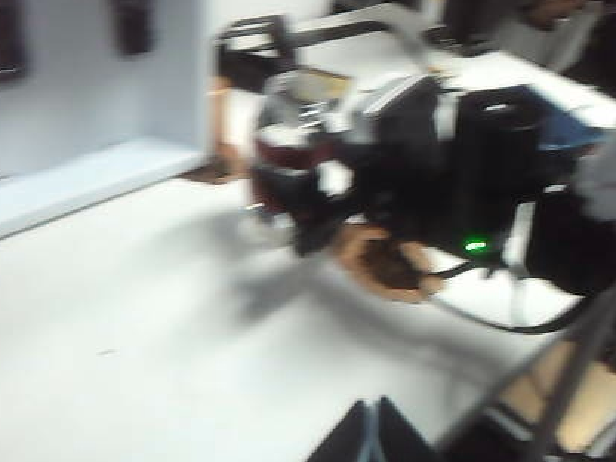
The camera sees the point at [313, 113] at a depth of 48.4cm.
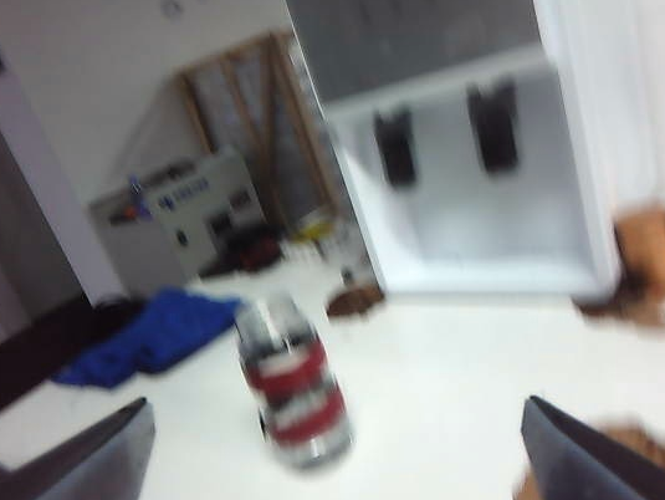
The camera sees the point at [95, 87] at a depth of 203.7cm.
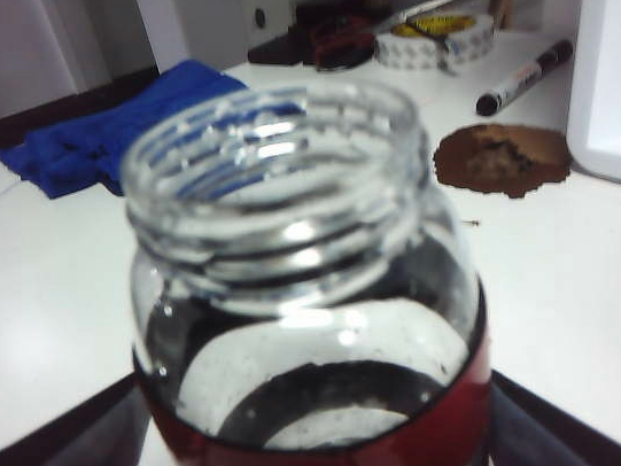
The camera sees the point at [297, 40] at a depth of 61.0cm.
